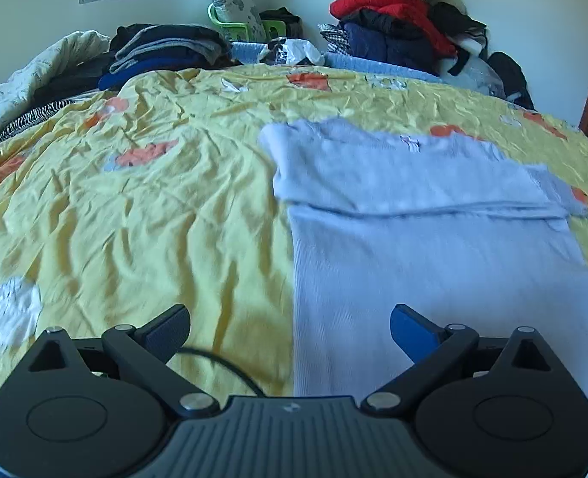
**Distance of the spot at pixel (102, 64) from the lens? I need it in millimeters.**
670

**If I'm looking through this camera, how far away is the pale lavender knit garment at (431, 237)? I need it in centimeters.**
24.0

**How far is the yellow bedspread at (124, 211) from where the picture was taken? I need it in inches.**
9.9

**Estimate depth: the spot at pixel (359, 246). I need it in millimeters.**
230

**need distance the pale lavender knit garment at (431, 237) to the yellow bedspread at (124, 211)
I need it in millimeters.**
260

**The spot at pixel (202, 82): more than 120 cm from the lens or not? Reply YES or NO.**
NO

